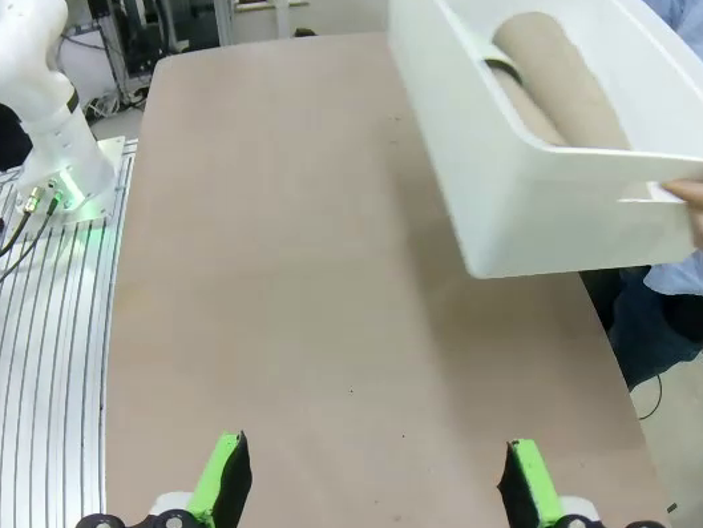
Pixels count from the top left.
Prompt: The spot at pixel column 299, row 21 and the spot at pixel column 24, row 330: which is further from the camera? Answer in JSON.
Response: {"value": "spot at pixel column 299, row 21"}

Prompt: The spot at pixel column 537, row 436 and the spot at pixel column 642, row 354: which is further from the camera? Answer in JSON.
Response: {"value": "spot at pixel column 642, row 354"}

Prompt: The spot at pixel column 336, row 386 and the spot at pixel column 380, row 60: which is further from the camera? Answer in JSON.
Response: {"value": "spot at pixel column 380, row 60"}

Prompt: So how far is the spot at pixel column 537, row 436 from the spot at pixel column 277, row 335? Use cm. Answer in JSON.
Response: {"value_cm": 31.3}

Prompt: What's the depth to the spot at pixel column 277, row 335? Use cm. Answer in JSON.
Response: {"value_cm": 53.4}

